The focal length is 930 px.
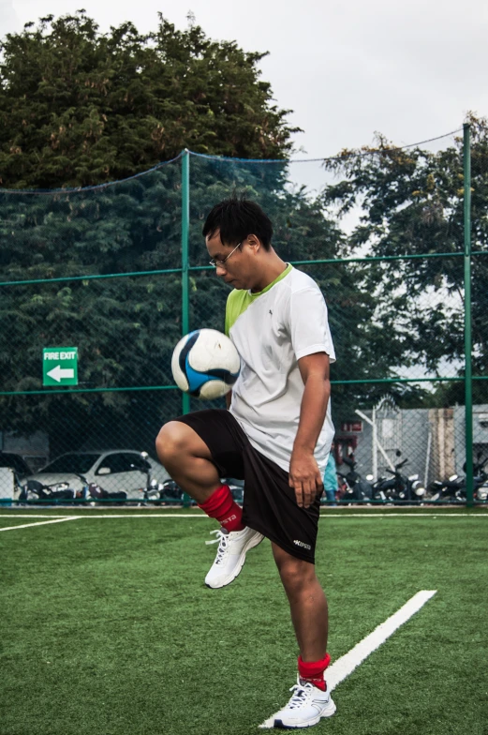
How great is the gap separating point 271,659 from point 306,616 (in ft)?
2.60

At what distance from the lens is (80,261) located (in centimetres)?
1279

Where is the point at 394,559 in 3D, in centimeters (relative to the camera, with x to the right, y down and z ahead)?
(104, 132, 639)

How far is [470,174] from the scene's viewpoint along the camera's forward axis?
33.7 feet

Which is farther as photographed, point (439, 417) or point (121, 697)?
point (439, 417)

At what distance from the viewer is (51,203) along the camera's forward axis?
12539mm

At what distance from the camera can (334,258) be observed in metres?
11.5

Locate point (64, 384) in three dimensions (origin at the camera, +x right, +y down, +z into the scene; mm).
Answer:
(-2217, 214, 11422)

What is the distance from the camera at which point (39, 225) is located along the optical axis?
12625mm

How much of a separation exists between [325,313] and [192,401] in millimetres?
8647

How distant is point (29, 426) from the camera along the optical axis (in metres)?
11.9

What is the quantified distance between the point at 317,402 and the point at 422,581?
2.97 m

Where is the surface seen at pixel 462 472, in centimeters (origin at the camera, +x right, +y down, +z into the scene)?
(241, 116, 1022)

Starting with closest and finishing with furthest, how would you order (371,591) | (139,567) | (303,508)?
(303,508), (371,591), (139,567)

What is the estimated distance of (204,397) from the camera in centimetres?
340

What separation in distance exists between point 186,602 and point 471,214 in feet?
21.9

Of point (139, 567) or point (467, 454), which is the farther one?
point (467, 454)

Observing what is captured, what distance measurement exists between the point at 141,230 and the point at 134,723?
10.4 meters

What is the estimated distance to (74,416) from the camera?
11930mm

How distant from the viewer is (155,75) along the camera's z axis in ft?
72.2

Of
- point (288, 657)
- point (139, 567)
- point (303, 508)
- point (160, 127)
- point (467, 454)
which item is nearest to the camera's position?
point (303, 508)

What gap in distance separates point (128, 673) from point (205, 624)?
882 mm

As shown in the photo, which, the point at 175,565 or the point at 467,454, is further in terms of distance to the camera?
the point at 467,454
